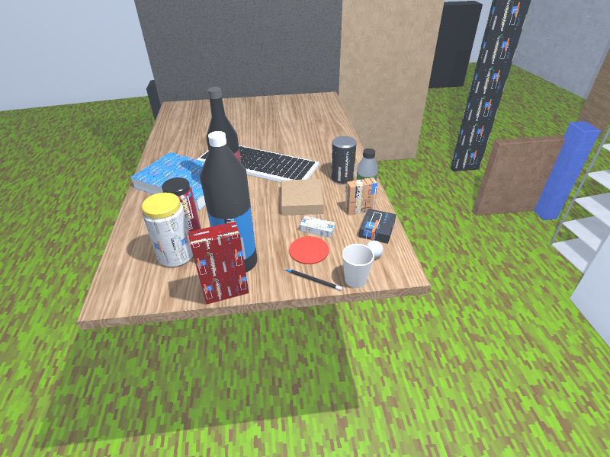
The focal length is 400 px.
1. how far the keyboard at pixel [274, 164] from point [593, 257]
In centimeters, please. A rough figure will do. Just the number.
174
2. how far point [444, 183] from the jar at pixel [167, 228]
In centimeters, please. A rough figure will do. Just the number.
207
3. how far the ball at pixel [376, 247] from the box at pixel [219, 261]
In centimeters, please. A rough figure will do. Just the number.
34
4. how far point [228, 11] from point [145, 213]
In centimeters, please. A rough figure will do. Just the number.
99
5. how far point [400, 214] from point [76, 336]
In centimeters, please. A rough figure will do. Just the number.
170
